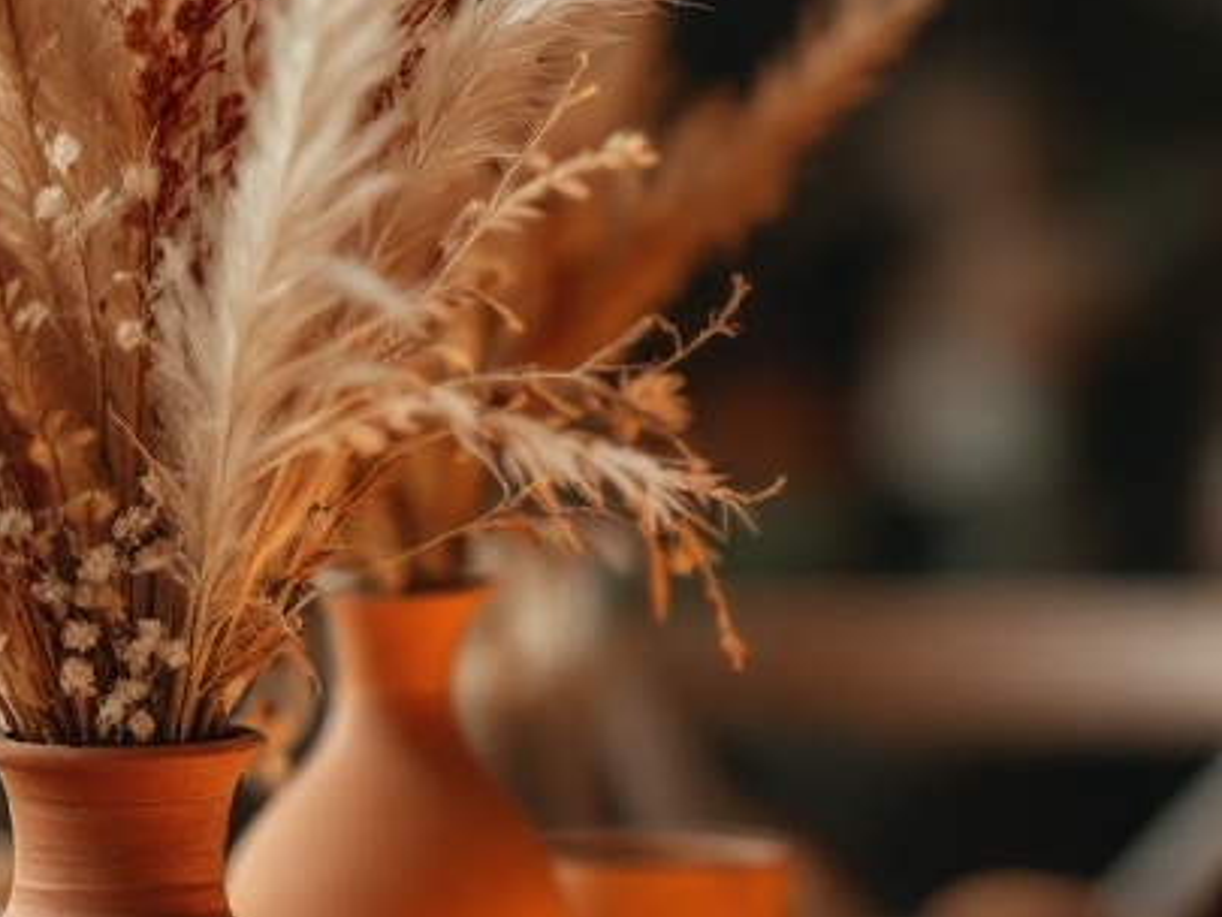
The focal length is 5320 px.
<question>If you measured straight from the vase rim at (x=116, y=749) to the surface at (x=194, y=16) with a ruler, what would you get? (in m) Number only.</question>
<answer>0.176</answer>
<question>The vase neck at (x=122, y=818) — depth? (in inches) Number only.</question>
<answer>50.8</answer>
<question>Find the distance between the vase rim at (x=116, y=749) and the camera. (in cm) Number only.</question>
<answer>128.2</answer>
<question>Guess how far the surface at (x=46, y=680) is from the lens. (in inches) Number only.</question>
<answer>50.8</answer>
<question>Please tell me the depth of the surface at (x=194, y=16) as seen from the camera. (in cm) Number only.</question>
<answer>125.6</answer>
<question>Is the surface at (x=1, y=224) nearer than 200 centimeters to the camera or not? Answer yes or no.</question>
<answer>Yes.</answer>
